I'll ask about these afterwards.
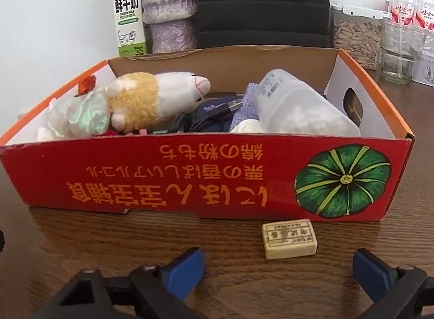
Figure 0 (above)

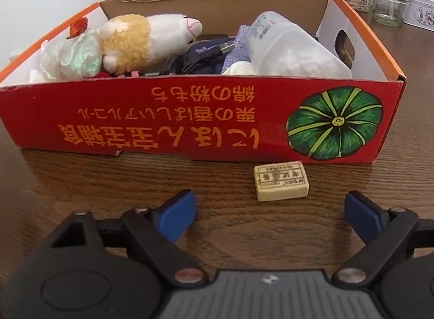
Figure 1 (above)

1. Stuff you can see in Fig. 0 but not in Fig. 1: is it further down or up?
up
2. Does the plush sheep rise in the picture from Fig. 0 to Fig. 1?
yes
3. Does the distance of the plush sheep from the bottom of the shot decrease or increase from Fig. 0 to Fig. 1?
increase
